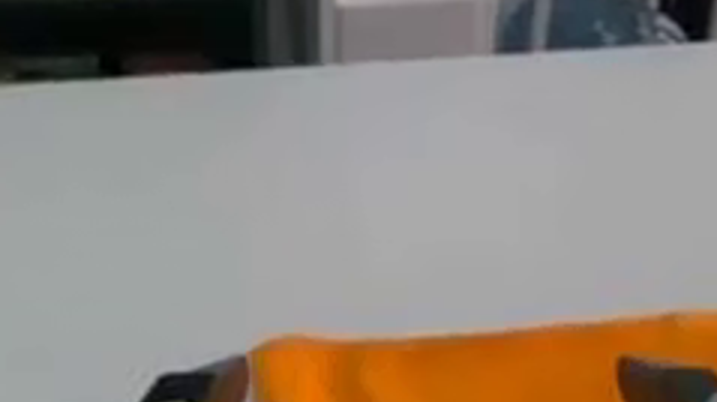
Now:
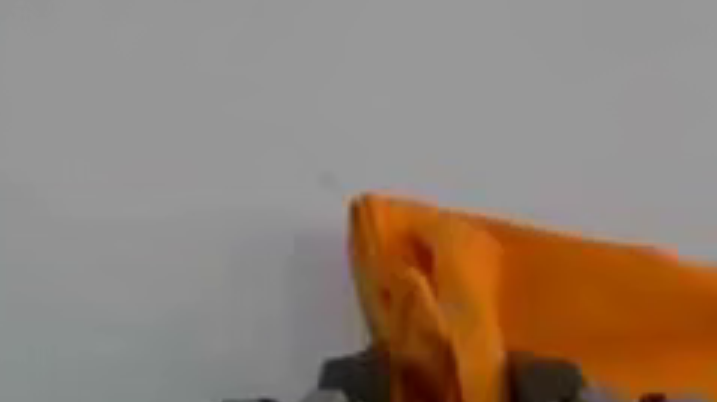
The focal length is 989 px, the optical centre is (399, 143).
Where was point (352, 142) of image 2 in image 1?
out of view
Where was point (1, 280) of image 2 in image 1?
out of view
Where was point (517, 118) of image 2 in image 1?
out of view
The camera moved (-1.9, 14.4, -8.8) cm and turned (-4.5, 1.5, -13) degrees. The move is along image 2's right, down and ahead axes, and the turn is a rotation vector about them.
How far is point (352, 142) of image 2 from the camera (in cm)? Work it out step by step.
In image 1: out of view, so can't triangulate
Depth: about 28.0 cm
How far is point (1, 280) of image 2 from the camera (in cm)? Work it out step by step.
In image 1: out of view, so can't triangulate
Depth: about 21.3 cm
